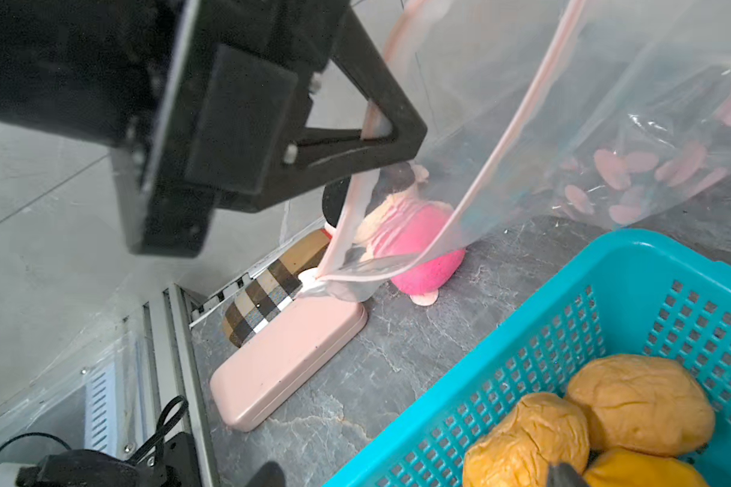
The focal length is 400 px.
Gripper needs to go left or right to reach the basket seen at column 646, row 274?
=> Right.
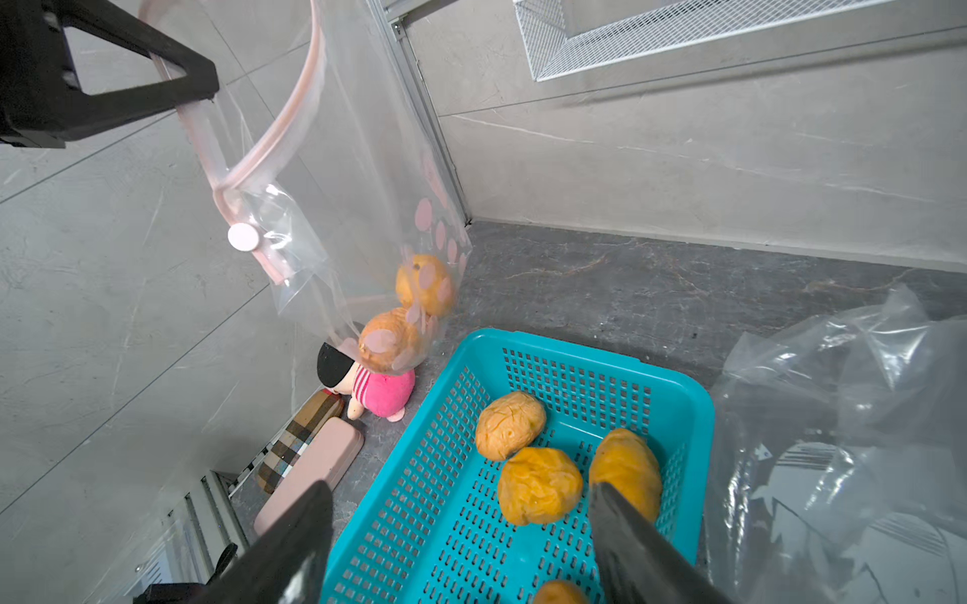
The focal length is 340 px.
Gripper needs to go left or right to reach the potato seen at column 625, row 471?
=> Right.
